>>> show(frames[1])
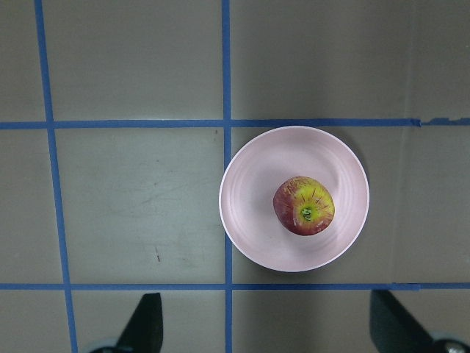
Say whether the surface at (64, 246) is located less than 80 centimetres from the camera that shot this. yes
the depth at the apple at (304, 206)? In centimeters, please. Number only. 40.4
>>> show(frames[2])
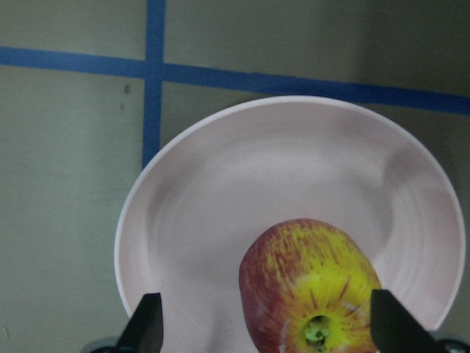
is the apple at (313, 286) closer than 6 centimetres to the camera no
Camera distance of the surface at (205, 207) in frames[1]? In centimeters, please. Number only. 48.2
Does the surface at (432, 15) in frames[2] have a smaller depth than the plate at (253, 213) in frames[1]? yes
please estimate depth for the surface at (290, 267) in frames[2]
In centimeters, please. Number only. 15.4
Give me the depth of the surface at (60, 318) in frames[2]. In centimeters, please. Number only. 24.2
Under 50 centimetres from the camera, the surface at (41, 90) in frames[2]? yes
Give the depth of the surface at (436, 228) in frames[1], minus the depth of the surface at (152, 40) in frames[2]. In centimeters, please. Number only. 29.8
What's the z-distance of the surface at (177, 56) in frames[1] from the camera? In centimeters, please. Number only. 44.4
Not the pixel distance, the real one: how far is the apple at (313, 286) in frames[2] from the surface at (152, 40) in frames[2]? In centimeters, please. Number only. 15.0
